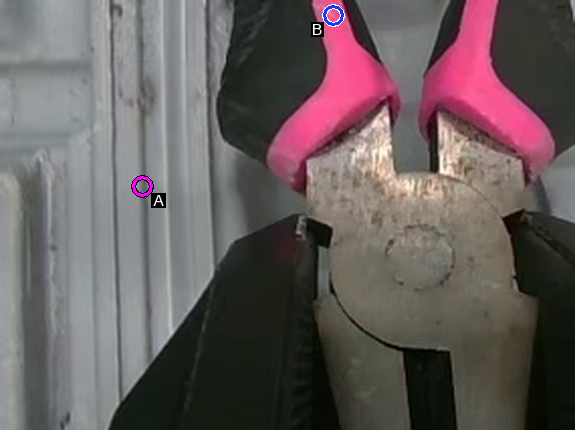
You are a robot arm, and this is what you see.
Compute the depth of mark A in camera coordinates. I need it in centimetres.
About 13.2 cm.
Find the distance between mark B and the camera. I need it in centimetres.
About 9.7 cm.
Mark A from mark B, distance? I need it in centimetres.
About 5.0 cm.
